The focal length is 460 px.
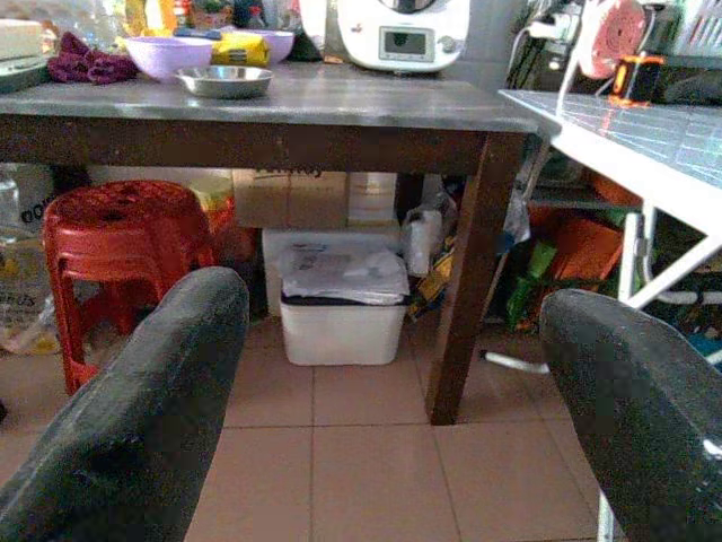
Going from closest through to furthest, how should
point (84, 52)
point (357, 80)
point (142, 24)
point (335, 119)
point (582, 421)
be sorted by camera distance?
point (582, 421), point (335, 119), point (84, 52), point (357, 80), point (142, 24)

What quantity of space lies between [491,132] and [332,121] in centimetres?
23.3

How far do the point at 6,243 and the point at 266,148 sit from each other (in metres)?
0.737

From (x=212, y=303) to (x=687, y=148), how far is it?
67.3 cm

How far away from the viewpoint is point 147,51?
700 millimetres

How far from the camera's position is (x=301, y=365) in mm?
1182

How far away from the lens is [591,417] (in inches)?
3.21

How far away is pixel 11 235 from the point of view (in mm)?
978

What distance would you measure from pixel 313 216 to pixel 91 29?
2.180ft

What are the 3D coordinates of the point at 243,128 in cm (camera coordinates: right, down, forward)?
(-16.7, -19.3, 62.4)

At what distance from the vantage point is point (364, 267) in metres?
1.115

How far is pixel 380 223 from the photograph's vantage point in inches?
48.91

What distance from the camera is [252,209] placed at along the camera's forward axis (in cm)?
116.8

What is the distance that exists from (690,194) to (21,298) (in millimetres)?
1309

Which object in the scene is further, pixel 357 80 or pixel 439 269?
pixel 439 269

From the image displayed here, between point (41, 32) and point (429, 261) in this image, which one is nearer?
point (41, 32)

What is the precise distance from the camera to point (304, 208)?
1176 millimetres

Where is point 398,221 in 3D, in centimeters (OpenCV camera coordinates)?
(9.3, -12.9, 125.4)

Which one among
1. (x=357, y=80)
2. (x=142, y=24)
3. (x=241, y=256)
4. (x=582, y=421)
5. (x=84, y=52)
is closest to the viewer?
(x=582, y=421)

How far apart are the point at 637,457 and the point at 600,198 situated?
3.974 feet

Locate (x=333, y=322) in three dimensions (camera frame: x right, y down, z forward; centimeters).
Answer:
(-7.5, 12.8, 109.2)

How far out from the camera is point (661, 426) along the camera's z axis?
6.4cm
